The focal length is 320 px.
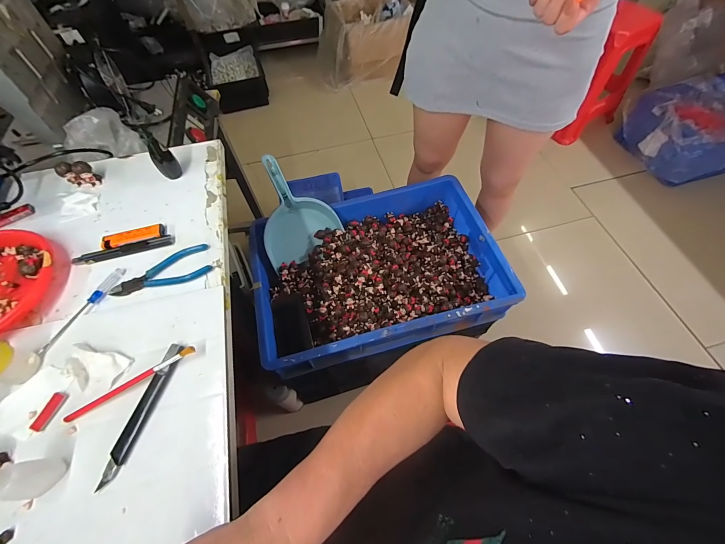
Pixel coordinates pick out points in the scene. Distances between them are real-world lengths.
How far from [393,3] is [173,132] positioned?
1751mm

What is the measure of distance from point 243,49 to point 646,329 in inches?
94.84

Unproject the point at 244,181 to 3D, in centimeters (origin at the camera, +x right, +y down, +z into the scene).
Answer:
(-40.6, -31.0, 109.0)

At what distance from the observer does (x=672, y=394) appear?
0.491ft

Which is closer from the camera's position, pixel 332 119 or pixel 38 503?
pixel 38 503

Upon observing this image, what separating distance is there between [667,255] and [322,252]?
4.328 ft

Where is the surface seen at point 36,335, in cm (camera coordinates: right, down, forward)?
(-39.1, 7.6, 38.1)

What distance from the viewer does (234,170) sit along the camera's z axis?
1.033m

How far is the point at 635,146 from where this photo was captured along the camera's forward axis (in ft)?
4.731

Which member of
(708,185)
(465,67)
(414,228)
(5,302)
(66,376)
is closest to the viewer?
(66,376)

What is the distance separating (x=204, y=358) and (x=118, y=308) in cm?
14.3

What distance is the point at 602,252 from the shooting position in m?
1.358

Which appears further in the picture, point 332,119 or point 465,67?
point 332,119

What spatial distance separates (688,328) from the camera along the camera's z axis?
43.59 inches

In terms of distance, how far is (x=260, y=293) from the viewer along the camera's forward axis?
744 mm

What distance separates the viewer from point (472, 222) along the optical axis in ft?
2.717

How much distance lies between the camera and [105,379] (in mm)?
353

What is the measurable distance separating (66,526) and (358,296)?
1.869 feet

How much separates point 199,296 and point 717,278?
1.971 m

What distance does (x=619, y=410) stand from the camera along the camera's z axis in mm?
157

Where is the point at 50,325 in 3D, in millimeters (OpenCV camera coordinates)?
(-383, 66, 390)

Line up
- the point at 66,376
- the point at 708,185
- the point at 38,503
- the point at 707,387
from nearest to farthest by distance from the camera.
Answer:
the point at 707,387
the point at 38,503
the point at 66,376
the point at 708,185
